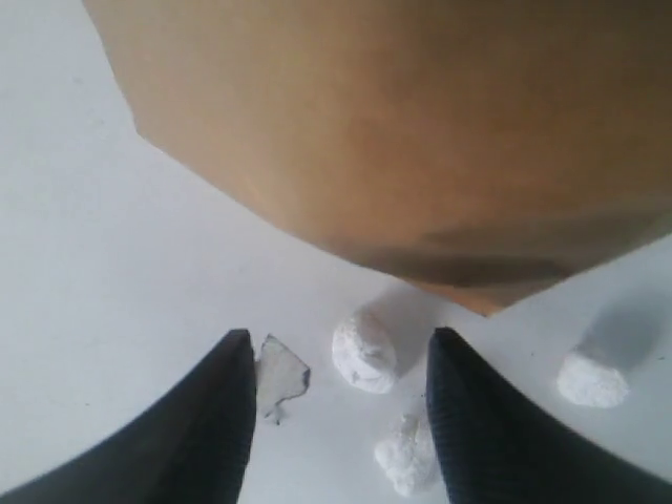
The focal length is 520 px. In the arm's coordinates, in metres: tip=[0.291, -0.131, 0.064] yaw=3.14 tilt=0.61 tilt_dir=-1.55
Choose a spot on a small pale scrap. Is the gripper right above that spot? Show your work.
Small pale scrap: at (284, 375)
Spot straight below the gripper: (342, 365)
Offset right in the image ≈ -0.019 m
Offset up in the image ≈ -0.003 m
Image right, in the arm's axes = (cos(yaw), sin(yaw)) = (cos(3.14), sin(3.14)) = (-1.000, 0.002)
Image up, in the arm's axes = (-sin(yaw), cos(yaw)) = (-0.002, -1.000)
Move = offset right × image right + offset up × image up = -0.019 × (-1.000, 0.002) + (-0.003) × (-0.002, -1.000) = (0.019, 0.003) m
Goal = tip + move = (0.291, -0.131) + (0.019, 0.003) = (0.310, -0.128) m
Distance to move = √(0.019² + 0.003²) = 0.019 m
Lined up (within 0.02 m)? 0.019 < 0.02, so yes
